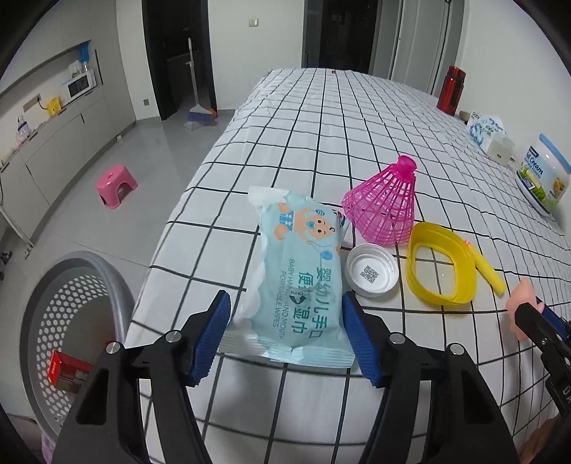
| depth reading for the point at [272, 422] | 0.09 meters |
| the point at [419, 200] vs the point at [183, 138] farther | The point at [183, 138] |
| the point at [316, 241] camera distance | 0.12 meters |
